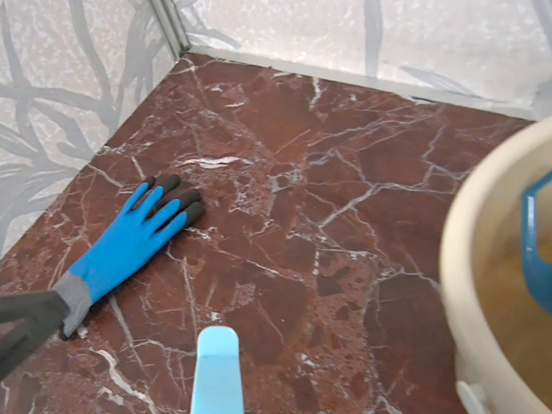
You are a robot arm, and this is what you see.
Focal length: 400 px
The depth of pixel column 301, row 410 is 36.9 centimeters.
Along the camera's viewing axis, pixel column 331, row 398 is 37.0 centimeters out.
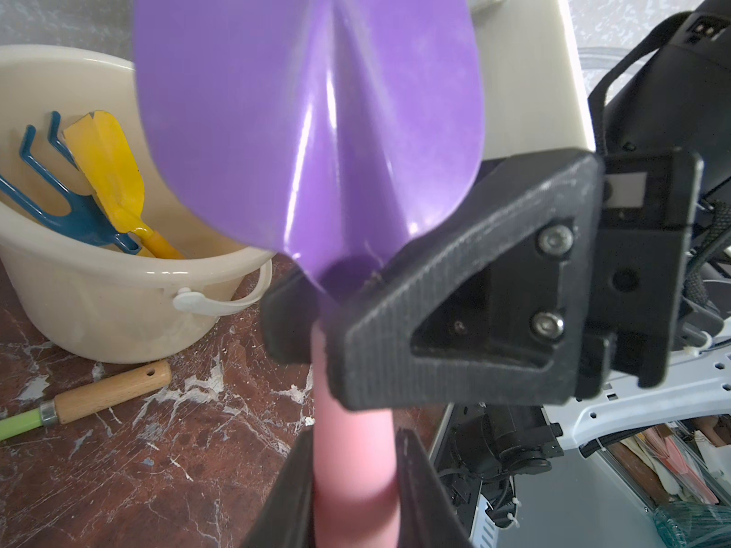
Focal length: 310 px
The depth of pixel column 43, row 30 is 40.5 centimeters.
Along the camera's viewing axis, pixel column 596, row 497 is 58.9 centimeters out.
